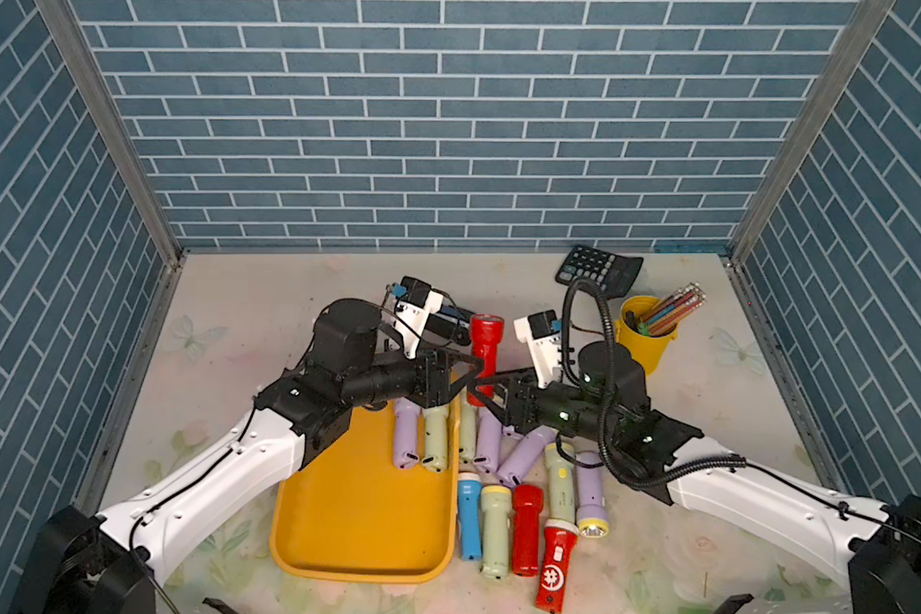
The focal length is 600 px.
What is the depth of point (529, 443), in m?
0.94
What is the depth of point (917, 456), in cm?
81.9
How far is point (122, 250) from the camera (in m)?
1.10
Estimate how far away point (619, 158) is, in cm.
111.0
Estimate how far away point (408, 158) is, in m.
1.11
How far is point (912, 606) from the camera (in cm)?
42.2
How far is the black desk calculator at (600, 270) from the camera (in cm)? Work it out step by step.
Endpoints: (567, 256), (634, 283)
Actual size ~ 14.3 cm
Size in pixels = sqrt((634 - 567)**2 + (283 - 256)**2) = 72 px
Depth = focal length * actual size / size in pixels = 600 * 14.3 / 72 = 119.2 cm
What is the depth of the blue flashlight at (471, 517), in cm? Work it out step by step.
Endpoints: (471, 473), (471, 561)
Actual size ~ 12.1 cm
Size in pixels = 561 - 473 = 88 px
Depth = focal length * actual size / size in pixels = 600 * 12.1 / 88 = 82.5 cm
